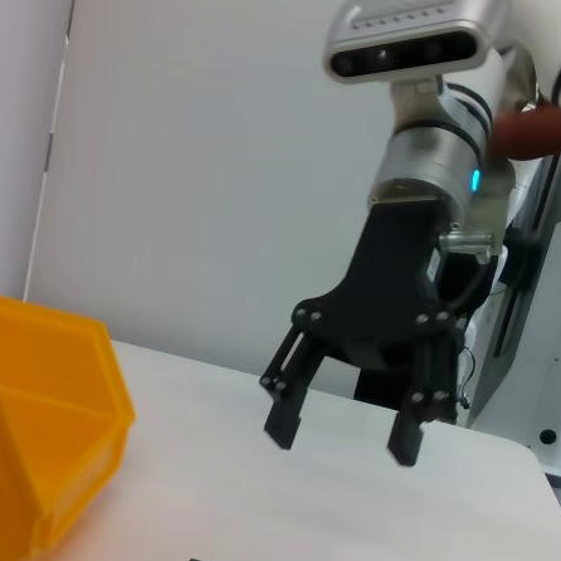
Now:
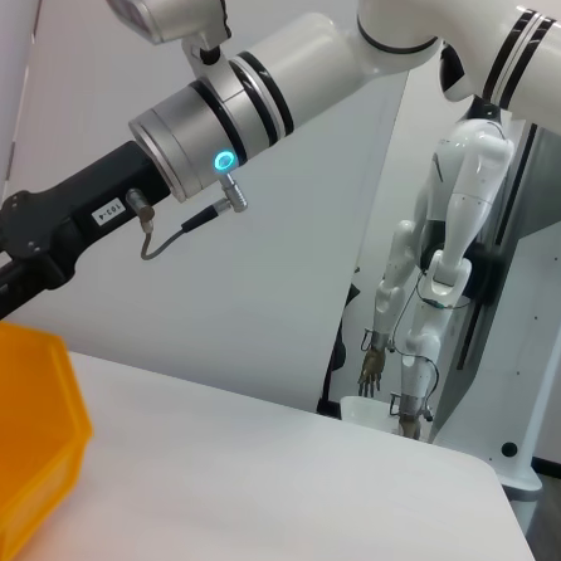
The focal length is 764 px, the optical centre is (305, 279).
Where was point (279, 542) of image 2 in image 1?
[321, 526]
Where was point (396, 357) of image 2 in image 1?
hidden
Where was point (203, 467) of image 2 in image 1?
[243, 452]
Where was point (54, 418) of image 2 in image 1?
[97, 403]
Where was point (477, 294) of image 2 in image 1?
[513, 281]
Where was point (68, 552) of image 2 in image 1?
[113, 535]
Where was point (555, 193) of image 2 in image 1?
out of view
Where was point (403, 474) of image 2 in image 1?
[443, 459]
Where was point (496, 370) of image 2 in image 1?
[534, 357]
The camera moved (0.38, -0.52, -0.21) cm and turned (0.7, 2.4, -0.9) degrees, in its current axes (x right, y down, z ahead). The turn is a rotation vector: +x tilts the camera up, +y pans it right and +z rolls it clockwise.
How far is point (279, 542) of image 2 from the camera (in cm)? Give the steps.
In image 1: (321, 526)
Lens distortion: small
Without the rotation = (321, 526) rotated by (-0.7, -2.4, 0.9) degrees = (285, 536)
Parallax in x = 285 - 279 = 6 px, too small to triangulate
Depth ≈ 56.5 cm
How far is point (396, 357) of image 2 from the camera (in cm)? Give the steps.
In image 1: hidden, so can't triangulate
Depth ≈ 262.2 cm
